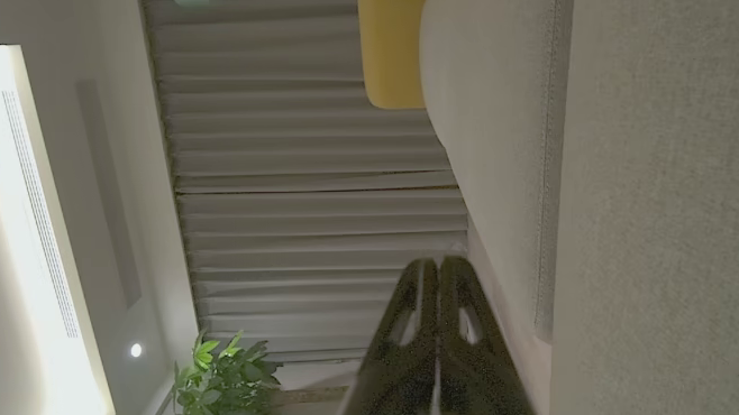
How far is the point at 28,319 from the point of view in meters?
3.008

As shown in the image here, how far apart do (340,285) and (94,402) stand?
1.688 meters

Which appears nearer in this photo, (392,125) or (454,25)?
(454,25)

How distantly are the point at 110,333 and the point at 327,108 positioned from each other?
2.037m

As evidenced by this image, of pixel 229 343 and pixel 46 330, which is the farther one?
pixel 229 343

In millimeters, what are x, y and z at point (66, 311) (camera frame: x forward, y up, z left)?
(3232, -580, 1666)

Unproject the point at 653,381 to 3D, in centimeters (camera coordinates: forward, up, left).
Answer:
(22.9, -7.7, -12.5)

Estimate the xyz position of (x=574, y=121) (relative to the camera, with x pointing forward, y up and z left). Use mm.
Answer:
(376, 60, -143)

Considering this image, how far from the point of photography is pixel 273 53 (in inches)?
146.20

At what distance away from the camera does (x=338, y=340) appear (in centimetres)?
426.2

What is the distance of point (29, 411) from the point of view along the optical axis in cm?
295.8

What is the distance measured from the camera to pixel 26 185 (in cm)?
301.3

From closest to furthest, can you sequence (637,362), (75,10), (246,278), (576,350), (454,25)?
(637,362)
(576,350)
(454,25)
(75,10)
(246,278)

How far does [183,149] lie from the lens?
12.953ft

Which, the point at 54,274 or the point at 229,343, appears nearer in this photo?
the point at 54,274

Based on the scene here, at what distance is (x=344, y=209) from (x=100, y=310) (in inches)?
65.57

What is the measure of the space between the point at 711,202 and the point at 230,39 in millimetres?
3818

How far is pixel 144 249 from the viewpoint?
4.088 m

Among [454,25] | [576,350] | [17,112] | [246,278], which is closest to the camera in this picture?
[576,350]

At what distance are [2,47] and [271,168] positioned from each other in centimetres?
160.6

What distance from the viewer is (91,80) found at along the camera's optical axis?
144.78 inches

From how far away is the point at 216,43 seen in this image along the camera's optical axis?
12.221ft

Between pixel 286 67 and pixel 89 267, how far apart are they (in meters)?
1.749
